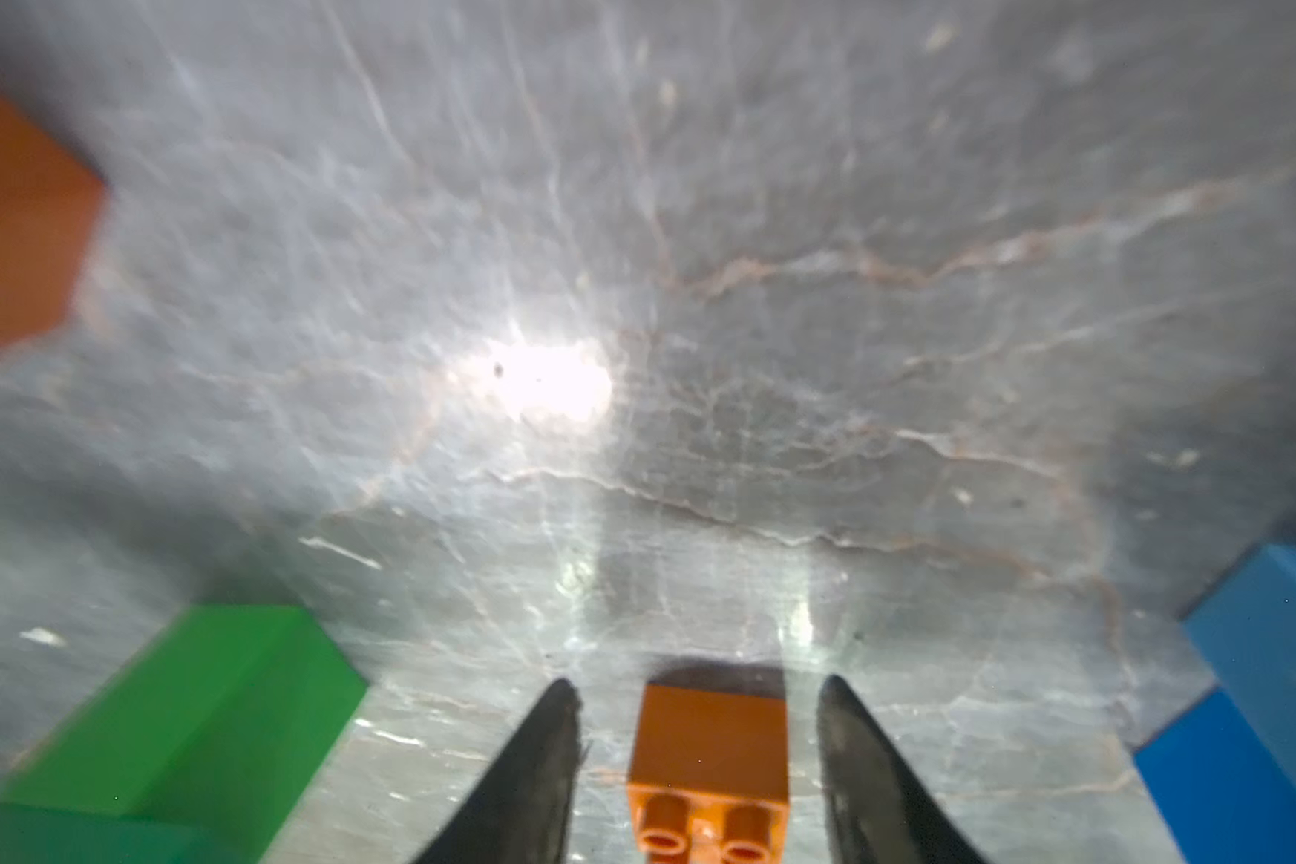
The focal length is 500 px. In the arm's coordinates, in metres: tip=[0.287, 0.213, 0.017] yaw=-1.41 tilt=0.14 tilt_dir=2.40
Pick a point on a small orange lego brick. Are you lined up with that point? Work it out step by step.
Small orange lego brick: pixel (709, 744)
Where the gripper would land: (706, 653)
Gap right in the image ≈ 0.001 m
Gap up in the image ≈ -0.013 m
Image right, in the arm's axes = (cos(yaw), sin(yaw)) = (cos(-1.41), sin(-1.41)) = (0.160, -0.987)
Image up, in the arm's axes = (-sin(yaw), cos(yaw)) = (0.987, 0.160)
Move = gap right × image right + gap up × image up = 0.001 × (0.160, -0.987) + (-0.013) × (0.987, 0.160) = (-0.013, -0.003) m
Goal = tip + move = (0.287, 0.213) + (-0.013, -0.003) = (0.274, 0.210) m
Distance to move = √((-0.013)² + (-0.003)²) = 0.013 m
Lined up (within 0.02 m)? 0.013 < 0.02, so yes
